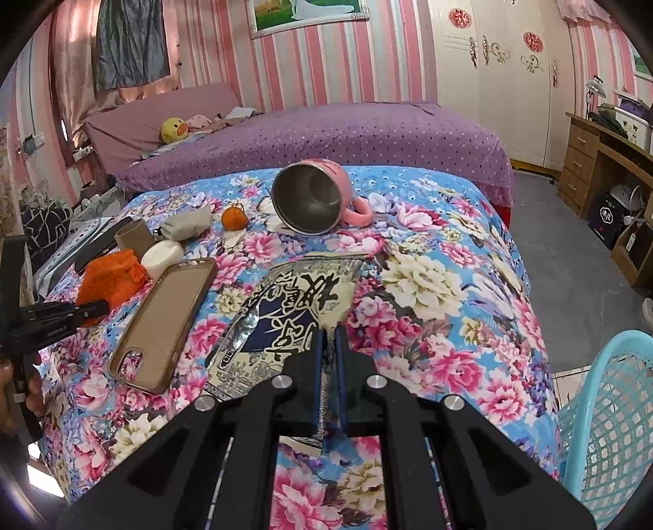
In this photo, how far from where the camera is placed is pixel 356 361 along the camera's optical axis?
0.089 m

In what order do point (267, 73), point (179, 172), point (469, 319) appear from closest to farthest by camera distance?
point (469, 319)
point (179, 172)
point (267, 73)

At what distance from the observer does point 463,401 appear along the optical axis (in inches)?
2.40

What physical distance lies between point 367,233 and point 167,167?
1271mm

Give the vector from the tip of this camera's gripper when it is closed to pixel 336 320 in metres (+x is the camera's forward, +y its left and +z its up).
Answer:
(-0.008, -0.003, 0.011)

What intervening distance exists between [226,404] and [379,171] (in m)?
0.351

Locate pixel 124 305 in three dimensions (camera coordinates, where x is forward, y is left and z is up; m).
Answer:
(0.217, 0.232, -0.043)

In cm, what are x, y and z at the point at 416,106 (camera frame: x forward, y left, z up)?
(153.4, -67.6, 122.1)

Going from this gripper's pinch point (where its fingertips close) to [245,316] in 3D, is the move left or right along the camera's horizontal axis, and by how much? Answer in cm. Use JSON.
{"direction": "left", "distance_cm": 5.7}

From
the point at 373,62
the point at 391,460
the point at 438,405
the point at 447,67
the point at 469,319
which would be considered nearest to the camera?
the point at 391,460

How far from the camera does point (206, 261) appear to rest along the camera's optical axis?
24.5cm

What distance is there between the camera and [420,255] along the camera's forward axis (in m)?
0.207

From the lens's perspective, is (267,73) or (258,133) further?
(267,73)

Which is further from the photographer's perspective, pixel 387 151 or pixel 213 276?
pixel 387 151

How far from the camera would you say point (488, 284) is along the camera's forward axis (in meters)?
0.170

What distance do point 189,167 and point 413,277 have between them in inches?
46.96

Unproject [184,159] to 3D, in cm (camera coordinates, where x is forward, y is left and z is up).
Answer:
(101.3, 70.3, 53.3)

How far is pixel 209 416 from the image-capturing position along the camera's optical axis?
0.056m

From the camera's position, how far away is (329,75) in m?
2.148

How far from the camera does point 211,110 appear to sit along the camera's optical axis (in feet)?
6.649

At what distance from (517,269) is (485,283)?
17.4 centimetres

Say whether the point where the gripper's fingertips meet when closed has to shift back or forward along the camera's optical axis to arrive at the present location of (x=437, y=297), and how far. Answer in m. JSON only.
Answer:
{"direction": "forward", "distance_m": 0.043}

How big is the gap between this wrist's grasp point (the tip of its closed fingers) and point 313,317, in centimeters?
1.3

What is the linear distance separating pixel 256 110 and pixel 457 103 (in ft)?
7.113

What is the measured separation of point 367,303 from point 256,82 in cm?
318.0

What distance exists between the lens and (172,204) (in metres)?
0.399

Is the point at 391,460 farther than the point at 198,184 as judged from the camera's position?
No
